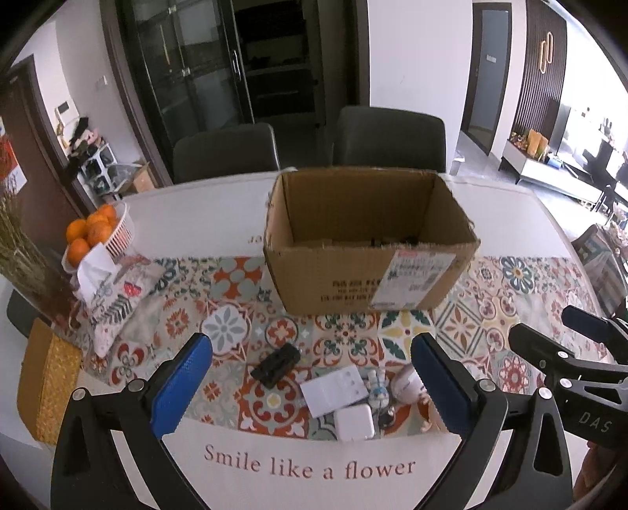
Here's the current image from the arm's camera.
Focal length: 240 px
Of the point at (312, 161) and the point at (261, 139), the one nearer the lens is the point at (261, 139).
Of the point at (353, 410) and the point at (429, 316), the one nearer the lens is the point at (353, 410).
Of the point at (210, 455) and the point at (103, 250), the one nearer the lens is the point at (210, 455).
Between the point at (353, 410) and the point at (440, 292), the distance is 0.192 meters.
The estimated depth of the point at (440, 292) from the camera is 0.297 meters.
